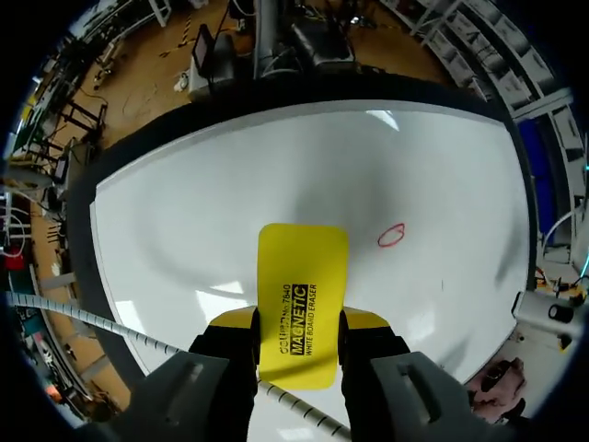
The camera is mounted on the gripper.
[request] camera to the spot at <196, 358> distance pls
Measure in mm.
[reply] 49 millimetres
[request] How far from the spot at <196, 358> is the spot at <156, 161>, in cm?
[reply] 21.1 centimetres
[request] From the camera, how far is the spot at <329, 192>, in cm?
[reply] 18.3 centimetres
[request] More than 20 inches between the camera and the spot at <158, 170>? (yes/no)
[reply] no
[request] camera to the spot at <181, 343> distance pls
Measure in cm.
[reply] 16.8 centimetres
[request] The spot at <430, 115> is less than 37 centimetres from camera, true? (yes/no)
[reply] yes
